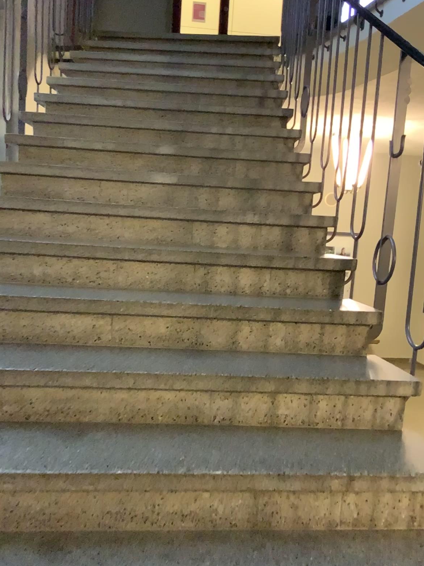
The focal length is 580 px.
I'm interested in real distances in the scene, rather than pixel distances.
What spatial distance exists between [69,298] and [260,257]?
2.58ft

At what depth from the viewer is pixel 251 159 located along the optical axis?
318 centimetres

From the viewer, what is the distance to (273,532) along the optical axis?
4.78 ft

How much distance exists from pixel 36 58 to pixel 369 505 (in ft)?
10.4

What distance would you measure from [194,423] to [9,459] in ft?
1.82

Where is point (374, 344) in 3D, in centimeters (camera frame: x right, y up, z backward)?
(58, -22, -208)

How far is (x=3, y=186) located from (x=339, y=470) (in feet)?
6.77

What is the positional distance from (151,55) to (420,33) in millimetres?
2043

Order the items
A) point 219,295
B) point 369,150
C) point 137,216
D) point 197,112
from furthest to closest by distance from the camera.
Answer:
point 197,112
point 137,216
point 369,150
point 219,295

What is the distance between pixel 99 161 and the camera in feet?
9.65

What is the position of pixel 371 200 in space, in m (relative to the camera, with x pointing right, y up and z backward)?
(0.62, 0.32, -2.26)

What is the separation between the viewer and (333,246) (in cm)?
253

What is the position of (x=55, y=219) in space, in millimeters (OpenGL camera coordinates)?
(-688, 280, -2546)

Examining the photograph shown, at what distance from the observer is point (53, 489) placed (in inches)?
53.9

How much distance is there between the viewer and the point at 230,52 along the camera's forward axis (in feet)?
15.8

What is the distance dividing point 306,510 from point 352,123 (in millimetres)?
1740

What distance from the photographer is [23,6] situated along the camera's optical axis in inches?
135

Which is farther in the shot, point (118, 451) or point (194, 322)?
point (194, 322)

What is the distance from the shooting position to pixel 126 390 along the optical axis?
1.70 metres

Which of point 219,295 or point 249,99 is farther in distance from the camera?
point 249,99

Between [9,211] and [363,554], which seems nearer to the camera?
[363,554]

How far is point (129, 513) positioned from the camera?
142 cm

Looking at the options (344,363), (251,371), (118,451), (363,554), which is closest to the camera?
(363,554)
